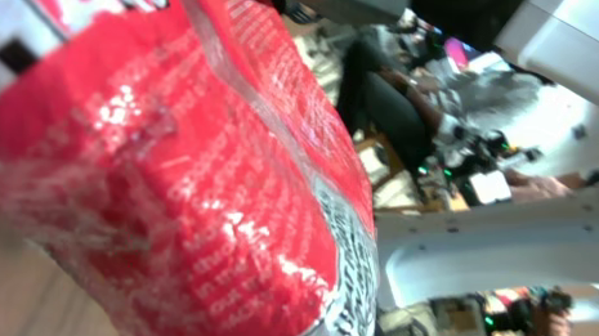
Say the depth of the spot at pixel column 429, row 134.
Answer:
approximately 1.79m
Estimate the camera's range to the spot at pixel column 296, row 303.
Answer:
approximately 0.06m
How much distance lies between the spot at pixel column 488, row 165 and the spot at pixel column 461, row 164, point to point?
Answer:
approximately 0.11m
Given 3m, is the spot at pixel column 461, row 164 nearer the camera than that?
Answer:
yes
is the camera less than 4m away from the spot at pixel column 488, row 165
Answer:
yes
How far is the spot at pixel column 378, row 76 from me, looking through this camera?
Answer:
approximately 1.79m
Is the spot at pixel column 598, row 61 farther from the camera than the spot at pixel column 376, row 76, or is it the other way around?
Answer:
the spot at pixel column 376, row 76
